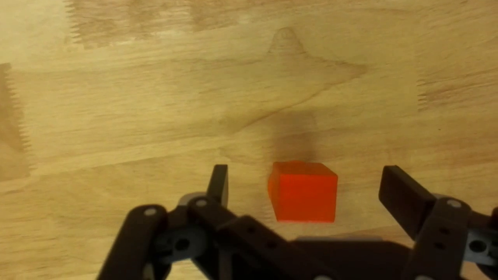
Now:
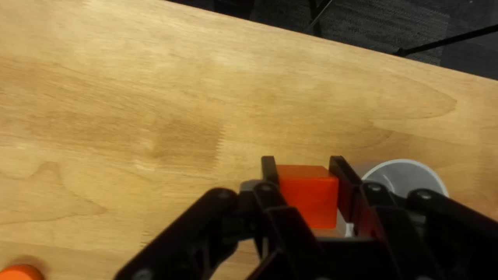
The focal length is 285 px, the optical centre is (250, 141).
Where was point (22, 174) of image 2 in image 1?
[257, 54]
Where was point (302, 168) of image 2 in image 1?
moved
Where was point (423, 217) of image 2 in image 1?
on the gripper
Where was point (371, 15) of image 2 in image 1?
out of view
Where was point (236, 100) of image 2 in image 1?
out of view
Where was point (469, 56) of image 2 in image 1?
out of view
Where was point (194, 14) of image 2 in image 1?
out of view
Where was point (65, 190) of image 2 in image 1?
[311, 58]
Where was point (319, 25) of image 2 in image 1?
out of view
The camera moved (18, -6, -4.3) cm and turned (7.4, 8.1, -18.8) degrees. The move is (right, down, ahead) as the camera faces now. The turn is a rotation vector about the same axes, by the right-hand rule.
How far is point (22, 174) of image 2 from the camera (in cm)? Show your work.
Same point in image 1: (257, 54)
Lens distortion: small
With the camera's turn undone = (257, 54) rotated by (-7.4, -8.1, 18.8) degrees = (239, 93)
Disparity in x = 239 - 22 = 217 px
Pixels from centre = 239 - 250 = -11 px
Depth = (focal length · move right - pixels from centre · move ahead) / disparity = (285 · 18 - (-11) · (-4.3)) / 217 = (5130 - 47.3) / 217 = 5082.7 / 217 = 23.4 cm
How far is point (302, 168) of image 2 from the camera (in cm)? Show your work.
Same point in image 1: it moved, so can't triangulate
Depth by eye ≈ 17.2 cm
